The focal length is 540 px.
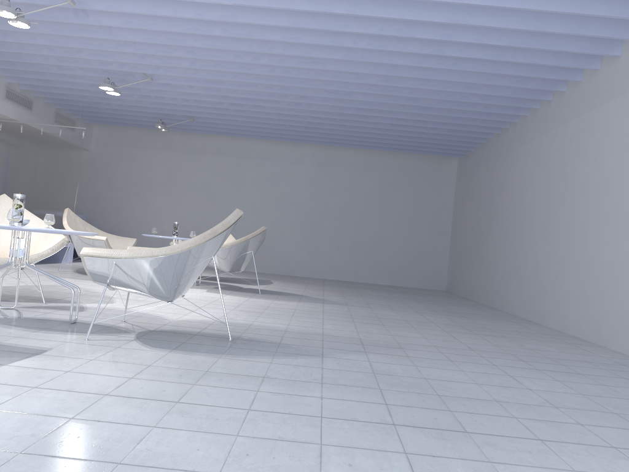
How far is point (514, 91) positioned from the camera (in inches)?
238

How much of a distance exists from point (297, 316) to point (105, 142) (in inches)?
298

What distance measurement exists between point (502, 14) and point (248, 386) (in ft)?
11.9

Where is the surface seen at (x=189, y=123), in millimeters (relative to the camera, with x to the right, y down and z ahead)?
(-2131, -1921, 9286)

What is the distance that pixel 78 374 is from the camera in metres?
2.11

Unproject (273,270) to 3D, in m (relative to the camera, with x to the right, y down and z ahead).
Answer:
(-0.79, 0.66, 10.36)

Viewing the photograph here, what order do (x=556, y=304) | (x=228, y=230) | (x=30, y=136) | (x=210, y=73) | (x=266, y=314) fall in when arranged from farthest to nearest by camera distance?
(x=30, y=136) > (x=210, y=73) > (x=556, y=304) > (x=266, y=314) > (x=228, y=230)

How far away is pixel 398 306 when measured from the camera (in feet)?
20.4

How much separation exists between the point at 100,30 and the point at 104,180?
17.9ft

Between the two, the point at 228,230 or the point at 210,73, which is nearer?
the point at 228,230

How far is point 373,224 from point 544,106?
179 inches

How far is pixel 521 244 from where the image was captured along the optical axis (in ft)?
21.5

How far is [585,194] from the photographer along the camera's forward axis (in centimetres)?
504

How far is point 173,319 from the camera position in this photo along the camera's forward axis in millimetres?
3669

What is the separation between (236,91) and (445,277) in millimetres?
5406

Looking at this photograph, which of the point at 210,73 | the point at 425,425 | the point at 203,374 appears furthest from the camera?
the point at 210,73

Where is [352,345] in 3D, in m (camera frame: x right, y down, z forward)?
(0.24, 0.67, 3.34)

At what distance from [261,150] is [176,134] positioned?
166 cm

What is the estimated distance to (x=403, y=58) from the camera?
5378 millimetres

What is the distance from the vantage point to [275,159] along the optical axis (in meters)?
10.4

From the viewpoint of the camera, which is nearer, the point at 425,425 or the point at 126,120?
the point at 425,425

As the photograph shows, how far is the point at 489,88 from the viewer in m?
6.05

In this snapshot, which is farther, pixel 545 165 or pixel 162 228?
pixel 162 228
